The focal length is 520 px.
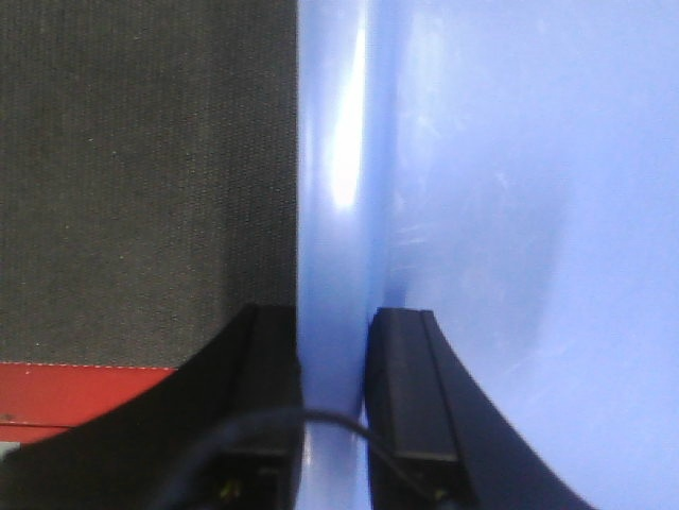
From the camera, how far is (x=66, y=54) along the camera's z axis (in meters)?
0.199

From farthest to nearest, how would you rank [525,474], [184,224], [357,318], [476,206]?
1. [184,224]
2. [476,206]
3. [357,318]
4. [525,474]

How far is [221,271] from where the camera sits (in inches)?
7.92

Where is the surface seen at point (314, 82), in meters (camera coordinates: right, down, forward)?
(-0.002, -0.029, 0.102)

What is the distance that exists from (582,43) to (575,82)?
0.010 meters

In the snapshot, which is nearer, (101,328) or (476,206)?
(476,206)

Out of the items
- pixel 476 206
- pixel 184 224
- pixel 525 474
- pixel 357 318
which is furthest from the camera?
pixel 184 224

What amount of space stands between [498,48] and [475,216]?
46 millimetres

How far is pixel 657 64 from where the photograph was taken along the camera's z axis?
0.144 meters

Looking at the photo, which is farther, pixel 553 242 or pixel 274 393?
pixel 553 242

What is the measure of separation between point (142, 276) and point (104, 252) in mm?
18

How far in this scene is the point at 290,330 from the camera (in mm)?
98

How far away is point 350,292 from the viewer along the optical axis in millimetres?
104

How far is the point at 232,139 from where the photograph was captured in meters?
0.182

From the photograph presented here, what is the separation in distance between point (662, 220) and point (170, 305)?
17.8cm

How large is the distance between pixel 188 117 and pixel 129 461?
158 mm

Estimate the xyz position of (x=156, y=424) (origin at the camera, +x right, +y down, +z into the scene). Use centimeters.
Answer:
(-2.2, 2.5, 6.9)

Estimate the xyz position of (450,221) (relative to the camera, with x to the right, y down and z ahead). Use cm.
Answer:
(3.6, -0.3, 15.3)

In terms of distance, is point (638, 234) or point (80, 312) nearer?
point (638, 234)

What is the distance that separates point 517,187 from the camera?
151 mm

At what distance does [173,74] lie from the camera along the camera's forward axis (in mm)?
198

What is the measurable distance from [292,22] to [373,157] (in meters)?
0.045

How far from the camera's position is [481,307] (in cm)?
16.0
